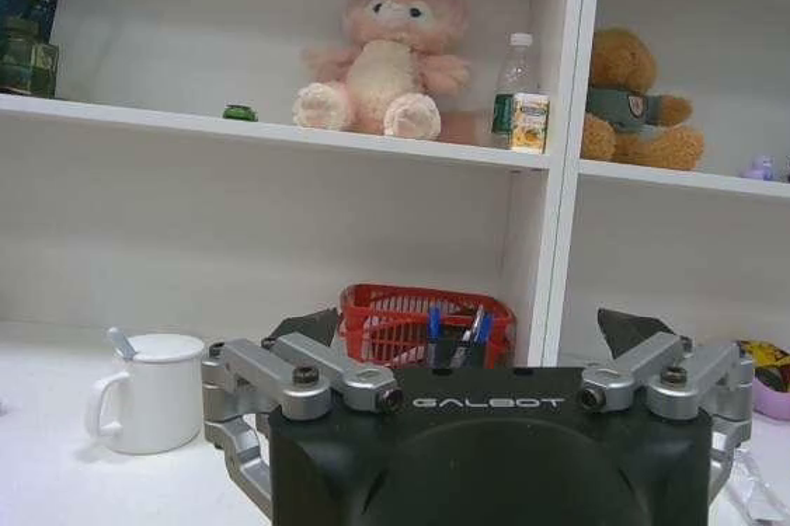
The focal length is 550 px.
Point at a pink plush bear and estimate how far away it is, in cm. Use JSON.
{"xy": [382, 59], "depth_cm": 79.2}
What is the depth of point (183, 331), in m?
0.898
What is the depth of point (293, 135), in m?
0.672
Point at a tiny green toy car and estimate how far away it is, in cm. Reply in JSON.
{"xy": [240, 112], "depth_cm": 71.0}
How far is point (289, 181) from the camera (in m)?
0.911
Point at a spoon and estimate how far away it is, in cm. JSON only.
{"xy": [122, 344], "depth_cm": 52.2}
